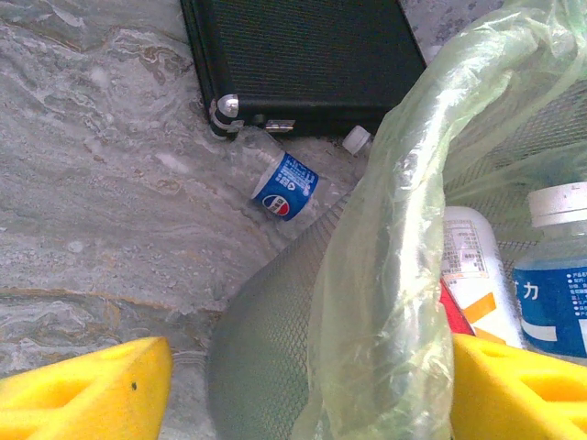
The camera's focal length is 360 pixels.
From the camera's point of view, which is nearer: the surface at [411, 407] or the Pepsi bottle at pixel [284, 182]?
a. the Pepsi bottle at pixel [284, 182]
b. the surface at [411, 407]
b
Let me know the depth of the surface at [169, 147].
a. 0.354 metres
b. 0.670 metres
a
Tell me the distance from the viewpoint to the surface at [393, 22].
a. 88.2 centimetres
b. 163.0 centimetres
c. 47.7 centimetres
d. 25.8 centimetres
c
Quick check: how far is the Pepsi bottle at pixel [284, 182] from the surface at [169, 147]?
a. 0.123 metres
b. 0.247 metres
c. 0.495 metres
a
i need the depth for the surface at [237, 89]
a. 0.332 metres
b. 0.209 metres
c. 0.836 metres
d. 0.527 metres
a
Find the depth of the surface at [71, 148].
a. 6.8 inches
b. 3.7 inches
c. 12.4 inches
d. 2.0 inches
c
